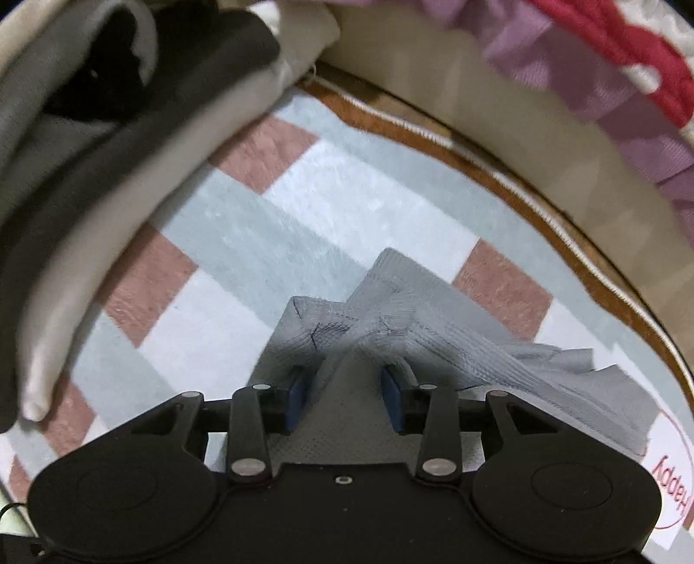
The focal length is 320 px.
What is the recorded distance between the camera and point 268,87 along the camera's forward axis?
0.660 feet

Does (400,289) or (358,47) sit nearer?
(400,289)

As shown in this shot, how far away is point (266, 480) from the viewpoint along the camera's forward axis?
55mm

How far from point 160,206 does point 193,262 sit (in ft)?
0.195

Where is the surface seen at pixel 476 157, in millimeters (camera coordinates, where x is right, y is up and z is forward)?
(103, 111, 216)

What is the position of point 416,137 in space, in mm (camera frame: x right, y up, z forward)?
(56, 125, 219)

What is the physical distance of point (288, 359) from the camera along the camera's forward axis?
0.479 ft

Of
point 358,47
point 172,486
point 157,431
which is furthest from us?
point 358,47

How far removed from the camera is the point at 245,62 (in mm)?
165

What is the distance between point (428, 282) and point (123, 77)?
20.6 cm

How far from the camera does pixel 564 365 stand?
0.473 ft

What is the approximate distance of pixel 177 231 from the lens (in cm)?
20.2

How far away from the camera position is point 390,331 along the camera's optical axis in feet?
0.482

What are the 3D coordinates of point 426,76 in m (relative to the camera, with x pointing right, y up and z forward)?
(0.063, 0.170, 0.195)

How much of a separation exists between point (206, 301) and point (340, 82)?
0.702 feet

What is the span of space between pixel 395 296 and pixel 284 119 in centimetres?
17.3

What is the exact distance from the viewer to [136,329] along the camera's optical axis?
0.611ft

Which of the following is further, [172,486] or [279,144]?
[279,144]

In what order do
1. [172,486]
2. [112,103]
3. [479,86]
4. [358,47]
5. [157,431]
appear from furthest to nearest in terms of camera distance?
1. [358,47]
2. [479,86]
3. [112,103]
4. [157,431]
5. [172,486]

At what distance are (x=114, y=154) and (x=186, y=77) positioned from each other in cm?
6.2

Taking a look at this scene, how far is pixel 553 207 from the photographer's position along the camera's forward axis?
0.207 meters

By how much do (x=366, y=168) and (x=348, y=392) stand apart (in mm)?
152

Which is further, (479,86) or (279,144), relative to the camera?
(279,144)
